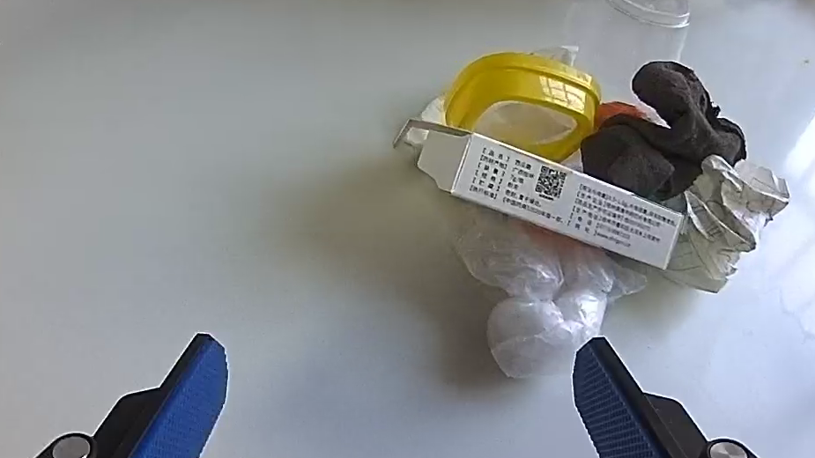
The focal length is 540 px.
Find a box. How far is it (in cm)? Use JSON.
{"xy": [500, 178], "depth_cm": 20.4}
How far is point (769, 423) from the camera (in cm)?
20.0
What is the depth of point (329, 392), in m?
0.212
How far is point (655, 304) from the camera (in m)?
0.240
